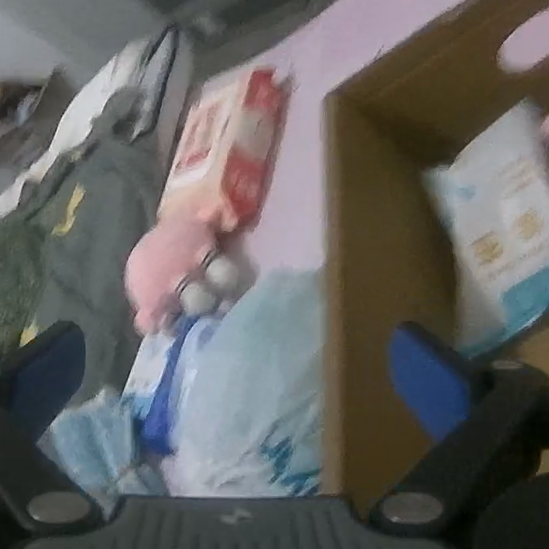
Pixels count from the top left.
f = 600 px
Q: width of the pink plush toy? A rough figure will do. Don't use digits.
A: ten centimetres
